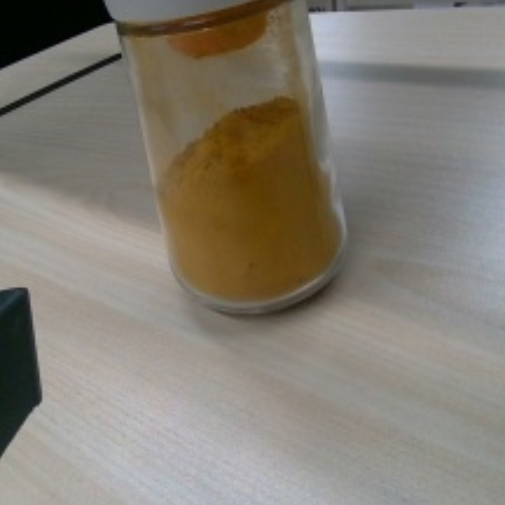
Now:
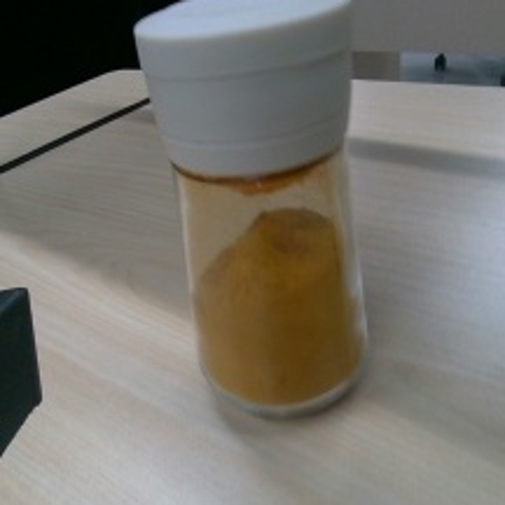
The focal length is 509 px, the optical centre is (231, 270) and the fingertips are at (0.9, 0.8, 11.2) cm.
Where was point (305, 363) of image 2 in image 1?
[273, 249]
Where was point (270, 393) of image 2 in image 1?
[239, 286]
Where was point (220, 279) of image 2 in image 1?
[183, 165]
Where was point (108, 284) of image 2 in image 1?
[89, 208]
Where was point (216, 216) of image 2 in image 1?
[170, 88]
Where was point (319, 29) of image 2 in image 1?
out of view
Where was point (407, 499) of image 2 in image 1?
[384, 386]
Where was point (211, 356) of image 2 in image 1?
[179, 256]
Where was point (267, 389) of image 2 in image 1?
[236, 280]
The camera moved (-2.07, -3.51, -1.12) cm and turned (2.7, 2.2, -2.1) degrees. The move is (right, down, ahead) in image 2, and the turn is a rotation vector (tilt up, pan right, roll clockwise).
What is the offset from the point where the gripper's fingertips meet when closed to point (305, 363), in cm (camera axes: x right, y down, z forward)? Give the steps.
Match in image 1: (273, 249)
Lens distortion: small
Corrected for the turn = (273, 249) rotated by (-2.7, -2.2, 2.1) degrees = (254, 274)
Shift in y = 274 - 363 = -89 px
Pixels from centre = 274 - 270 = 4 px
Depth = (focal length * move down - pixels from centre * move ahead) / shift = (509 * (-3.51) - 4 * (-1.12)) / (-89) = (-1786.59 - (-4.48)) / (-89) = -1782.11 / (-89) = 20.0 cm
Right of the camera = (x - centre x) * depth / focal length = (305 - 231) * 20.0 / 509 = 2.9 cm
Down from the camera = (y - centre y) * depth / focal length = (363 - 270) * 20.0 / 509 = 3.7 cm
From the fingertips = (right, down, depth) - fingertips = (2.9, 3.7, 20.0) - (0.9, 0.8, 11.2) = (2.0, 2.9, 8.8) cm
If I closed now, would that point be between the fingertips? no
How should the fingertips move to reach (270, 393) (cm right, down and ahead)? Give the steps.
Match in image 1: (239, 286)
Lens distortion: small
Corrected for the turn = (239, 286) rotated by (-2.7, -2.2, 2.1) degrees = (218, 310)
Shift in y = 310 - 393 = -83 px
Pixels from centre = 310 - 270 = 40 px
Depth = (focal length * move down - pixels from centre * move ahead) / shift = (509 * (-3.51) - 40 * (-1.12)) / (-83) = (-1786.59 - (-44.8)) / (-83) = -1741.79 / (-83) = 21.0 cm
Right of the camera = (x - centre x) * depth / focal length = (270 - 231) * 21.0 / 509 = 1.6 cm
Down from the camera = (y - centre y) * depth / focal length = (393 - 270) * 21.0 / 509 = 5.1 cm
From the fingertips = (right, down, depth) - fingertips = (1.6, 5.1, 21.0) - (0.9, 0.8, 11.2) = (0.7, 4.3, 9.8) cm
If I closed now, would that point be between the fingertips? no
